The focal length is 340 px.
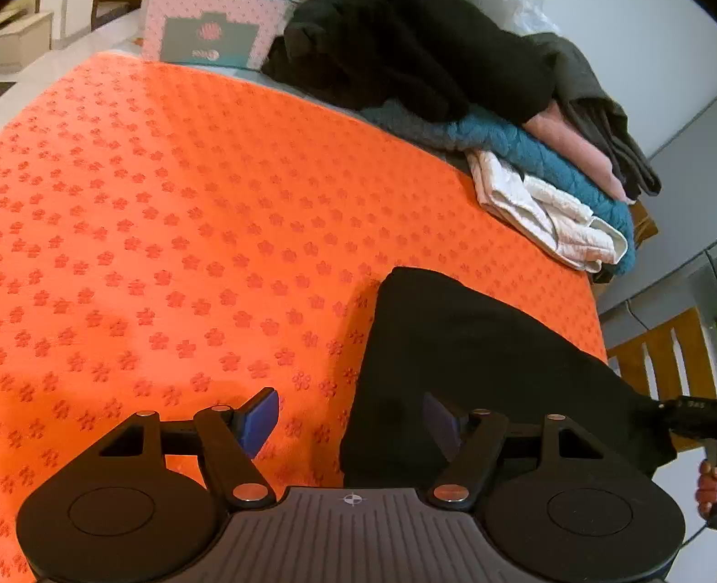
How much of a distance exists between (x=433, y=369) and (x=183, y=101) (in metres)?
0.33

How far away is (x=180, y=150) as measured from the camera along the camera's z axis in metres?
0.24

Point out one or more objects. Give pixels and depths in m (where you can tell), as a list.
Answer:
- orange flowered cover [198, 231]: 0.215 m
- black garment [476, 359]

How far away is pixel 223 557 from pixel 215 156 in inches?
11.14

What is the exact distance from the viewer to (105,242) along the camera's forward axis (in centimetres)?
17.9

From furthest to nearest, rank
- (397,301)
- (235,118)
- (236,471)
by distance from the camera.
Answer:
(235,118), (397,301), (236,471)

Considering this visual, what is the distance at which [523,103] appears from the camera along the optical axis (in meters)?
0.31

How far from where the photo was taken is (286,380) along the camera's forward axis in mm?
195

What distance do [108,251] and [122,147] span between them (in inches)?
4.24

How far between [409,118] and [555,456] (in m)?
0.39

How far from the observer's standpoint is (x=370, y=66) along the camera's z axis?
0.994 feet

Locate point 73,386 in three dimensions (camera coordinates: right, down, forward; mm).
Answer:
(-159, 51, 133)

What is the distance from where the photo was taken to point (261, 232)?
237 mm

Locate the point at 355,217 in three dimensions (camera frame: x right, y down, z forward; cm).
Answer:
(-0.3, -6.3, 28.6)

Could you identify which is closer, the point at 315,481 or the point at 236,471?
the point at 236,471

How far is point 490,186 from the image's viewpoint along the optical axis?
1.160ft

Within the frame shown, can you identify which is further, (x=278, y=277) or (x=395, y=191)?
(x=395, y=191)

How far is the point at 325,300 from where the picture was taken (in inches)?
9.22
